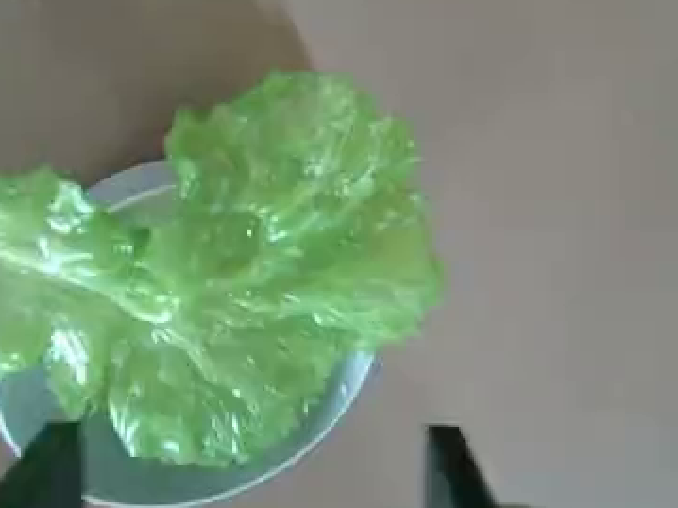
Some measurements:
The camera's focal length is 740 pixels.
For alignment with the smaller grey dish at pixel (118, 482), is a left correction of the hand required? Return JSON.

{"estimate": true}

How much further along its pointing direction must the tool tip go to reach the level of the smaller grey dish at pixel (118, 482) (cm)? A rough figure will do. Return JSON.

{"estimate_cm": 7}

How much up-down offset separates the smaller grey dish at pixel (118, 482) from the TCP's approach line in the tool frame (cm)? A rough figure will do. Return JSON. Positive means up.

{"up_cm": -5}

